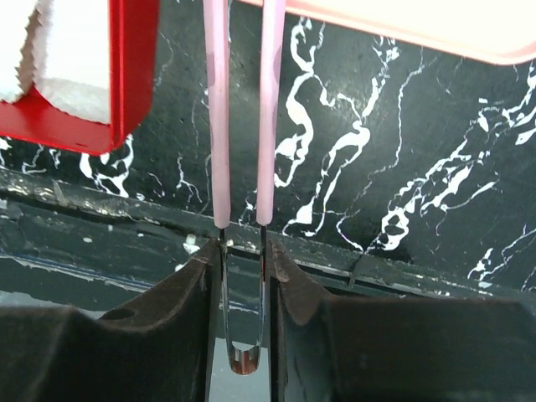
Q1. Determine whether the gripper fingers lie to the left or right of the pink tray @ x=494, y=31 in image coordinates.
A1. left

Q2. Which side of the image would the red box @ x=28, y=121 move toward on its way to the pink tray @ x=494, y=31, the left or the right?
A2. right

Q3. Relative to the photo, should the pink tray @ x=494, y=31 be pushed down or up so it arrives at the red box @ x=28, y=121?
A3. down

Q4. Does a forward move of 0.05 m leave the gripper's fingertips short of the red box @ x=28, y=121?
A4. yep

